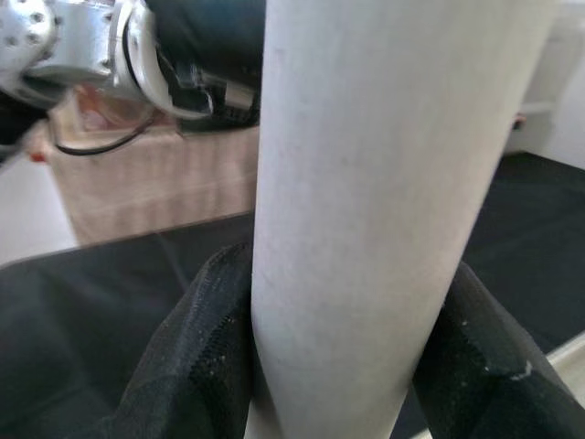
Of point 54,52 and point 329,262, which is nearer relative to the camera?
point 329,262

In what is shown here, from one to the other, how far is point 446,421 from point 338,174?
48 mm

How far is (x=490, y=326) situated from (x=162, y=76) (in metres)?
0.179

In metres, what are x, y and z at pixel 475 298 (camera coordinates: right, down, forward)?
(0.033, 0.015, 0.066)

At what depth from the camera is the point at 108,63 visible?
0.200 m

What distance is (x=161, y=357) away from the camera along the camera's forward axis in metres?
0.059

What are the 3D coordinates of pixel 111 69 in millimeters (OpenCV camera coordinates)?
(-99, -80, 201)

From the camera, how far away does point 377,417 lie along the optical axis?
6.9 cm

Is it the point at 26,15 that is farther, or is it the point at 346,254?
the point at 26,15

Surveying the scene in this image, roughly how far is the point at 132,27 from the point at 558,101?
100.0 centimetres

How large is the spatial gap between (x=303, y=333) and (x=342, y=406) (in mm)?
17

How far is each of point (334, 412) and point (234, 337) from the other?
0.073 ft

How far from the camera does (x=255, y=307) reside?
0.066 metres

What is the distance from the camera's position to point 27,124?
25.9 cm

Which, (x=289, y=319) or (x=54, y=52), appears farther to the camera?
(x=54, y=52)

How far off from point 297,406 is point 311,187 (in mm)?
41

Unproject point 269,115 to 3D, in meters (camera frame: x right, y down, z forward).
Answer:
(-0.004, -0.015, 0.056)

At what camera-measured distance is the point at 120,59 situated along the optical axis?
0.633 feet

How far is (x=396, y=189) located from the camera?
51mm

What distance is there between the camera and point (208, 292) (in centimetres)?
6.7

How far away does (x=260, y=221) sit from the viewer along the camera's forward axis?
0.197 ft
